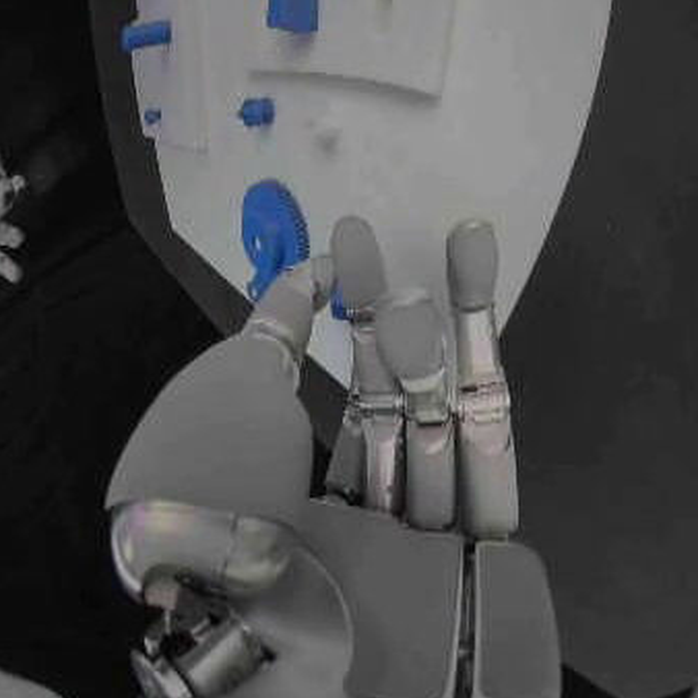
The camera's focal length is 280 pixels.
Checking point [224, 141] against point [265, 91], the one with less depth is point [265, 91].
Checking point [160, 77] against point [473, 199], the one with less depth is point [473, 199].
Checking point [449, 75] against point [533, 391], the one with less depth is point [449, 75].
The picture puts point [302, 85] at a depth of 11cm.
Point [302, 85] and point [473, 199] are 9cm apart.
